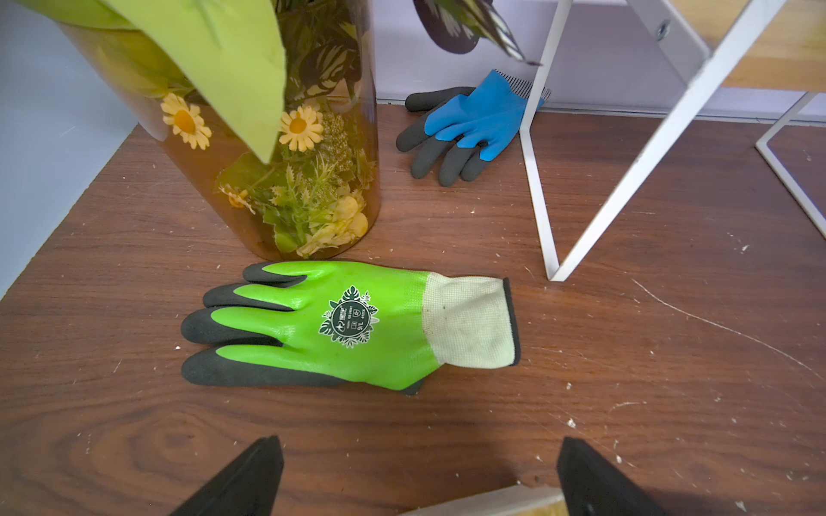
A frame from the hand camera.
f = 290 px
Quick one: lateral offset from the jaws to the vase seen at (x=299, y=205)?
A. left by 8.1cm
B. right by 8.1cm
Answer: A. left by 8.1cm
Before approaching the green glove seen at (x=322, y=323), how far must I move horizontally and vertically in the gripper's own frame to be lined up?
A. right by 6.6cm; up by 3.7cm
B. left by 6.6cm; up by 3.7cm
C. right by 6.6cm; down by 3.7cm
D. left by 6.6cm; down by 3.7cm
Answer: D. left by 6.6cm; down by 3.7cm
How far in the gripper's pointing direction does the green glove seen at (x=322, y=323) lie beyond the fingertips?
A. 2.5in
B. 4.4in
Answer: B. 4.4in
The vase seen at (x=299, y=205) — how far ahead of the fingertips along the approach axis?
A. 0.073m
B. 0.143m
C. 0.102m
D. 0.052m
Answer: B. 0.143m
